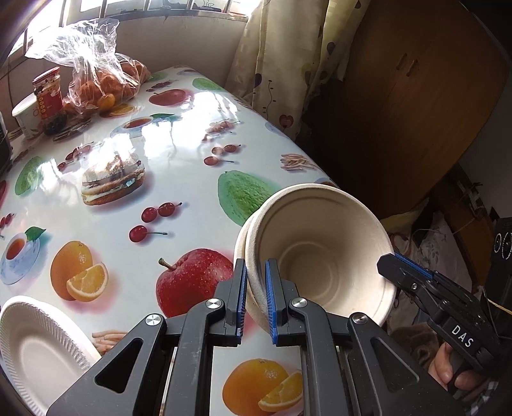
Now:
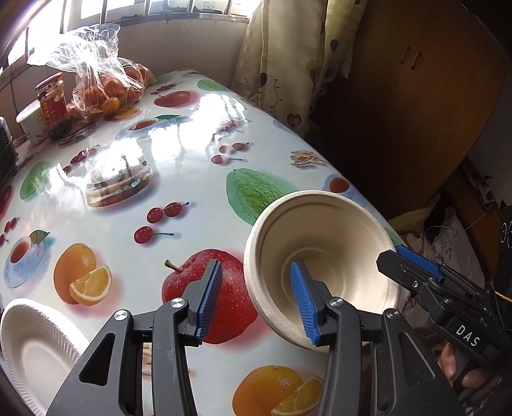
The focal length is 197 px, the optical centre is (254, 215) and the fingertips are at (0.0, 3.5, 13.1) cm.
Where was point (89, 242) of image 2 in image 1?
[84, 240]
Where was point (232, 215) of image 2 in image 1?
[223, 217]
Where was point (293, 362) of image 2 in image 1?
[279, 356]
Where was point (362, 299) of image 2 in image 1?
[356, 298]
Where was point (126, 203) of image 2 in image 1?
[121, 202]
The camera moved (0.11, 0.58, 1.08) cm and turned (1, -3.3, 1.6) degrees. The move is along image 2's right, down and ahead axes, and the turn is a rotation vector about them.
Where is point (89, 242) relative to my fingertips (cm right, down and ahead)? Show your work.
Same point in image 1: (84, 240)
Lens distortion: too large to triangulate
Estimated depth ≈ 14.9 cm
Right of the camera ≈ -17.1 cm
Down from the camera ≈ 2.9 cm
From the fingertips = (right, down, depth) - fingertips = (-17.1, 2.9, 14.9) - (0.0, 3.5, 13.1) = (-17.1, -0.6, 1.8) cm
If I closed now, would that point be between the fingertips? no
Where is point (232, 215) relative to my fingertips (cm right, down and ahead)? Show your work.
Same point in image 1: (223, 217)
Lens distortion: small
With the camera's turn undone = (223, 217) rotated by (-1, 3.3, -1.6) degrees = (235, 221)
Parallax in y = 221 - 215 = 6 px, too small to triangulate
Estimated depth ≈ 20.8 cm
Right of the camera = (x - centre x) * depth / focal length = (232 - 254) * 20.8 / 197 = -2.3 cm
Down from the camera = (y - centre y) * depth / focal length = (215 - 215) * 20.8 / 197 = 0.0 cm
From the fingertips = (right, down, depth) - fingertips = (-2.3, 0.0, 20.8) - (0.0, 3.5, 13.1) = (-2.3, -3.5, 7.7) cm
If I closed now, would that point be between the fingertips? no
